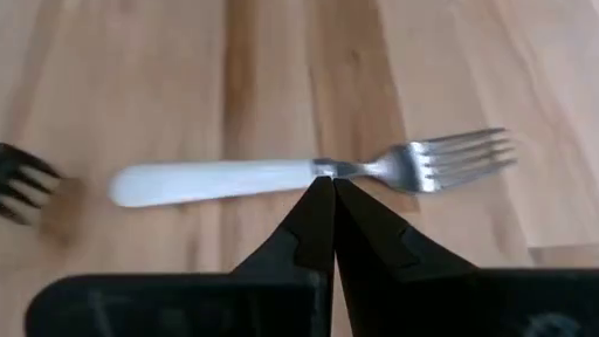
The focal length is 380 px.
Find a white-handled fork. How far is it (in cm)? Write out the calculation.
Location: (432, 165)
Edge pixels: (111, 197), (508, 155)
Apparent size = sqrt((508 - 111)^2 + (197 - 155)^2) = 399 px
Physical size: about 18.1 cm
Distance = focal length * physical size / apparent size = 380 * 18.1 / 399 = 17.2 cm
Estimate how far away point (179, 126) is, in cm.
17.9
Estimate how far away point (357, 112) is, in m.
0.19
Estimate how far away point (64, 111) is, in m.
0.18
